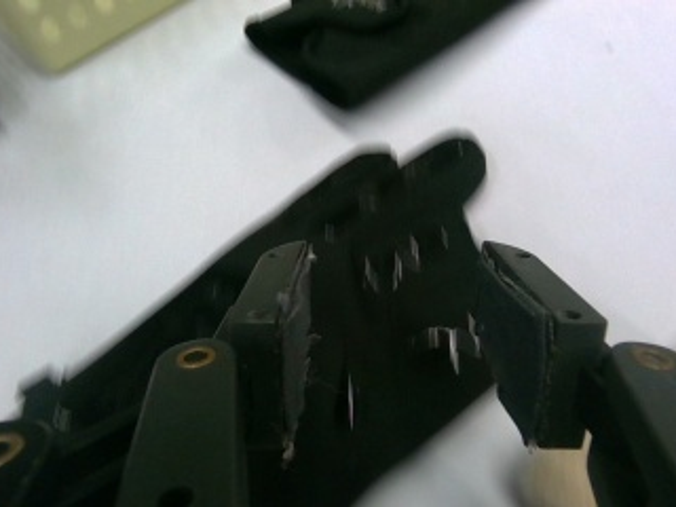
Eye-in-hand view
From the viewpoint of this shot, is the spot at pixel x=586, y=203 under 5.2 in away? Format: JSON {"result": false}
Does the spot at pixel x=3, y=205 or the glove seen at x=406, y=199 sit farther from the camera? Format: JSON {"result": "spot at pixel x=3, y=205"}
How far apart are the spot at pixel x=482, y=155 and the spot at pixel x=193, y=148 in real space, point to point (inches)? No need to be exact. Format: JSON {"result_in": 5}
